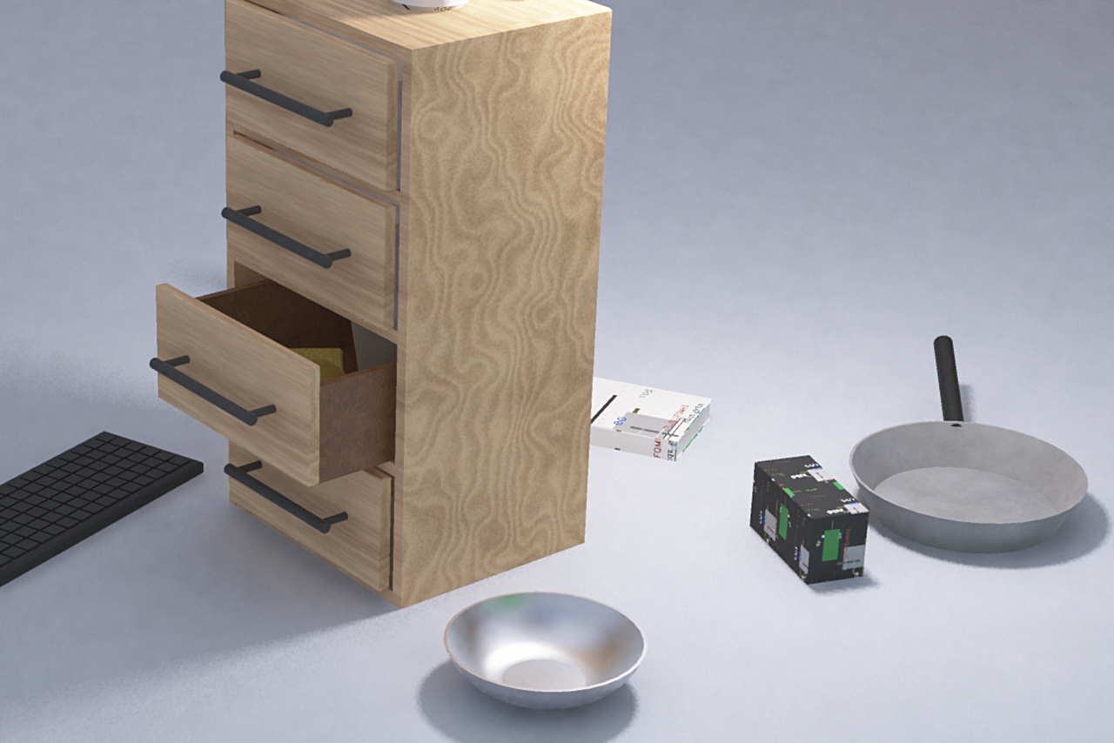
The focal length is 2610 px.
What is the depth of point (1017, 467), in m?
2.72
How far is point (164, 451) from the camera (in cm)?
266.2
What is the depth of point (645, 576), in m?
2.49
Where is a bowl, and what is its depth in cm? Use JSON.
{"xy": [545, 648], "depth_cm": 234.3}
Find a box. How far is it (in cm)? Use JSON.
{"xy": [808, 519], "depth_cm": 246.8}
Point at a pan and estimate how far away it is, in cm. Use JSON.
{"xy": [965, 478], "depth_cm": 271.5}
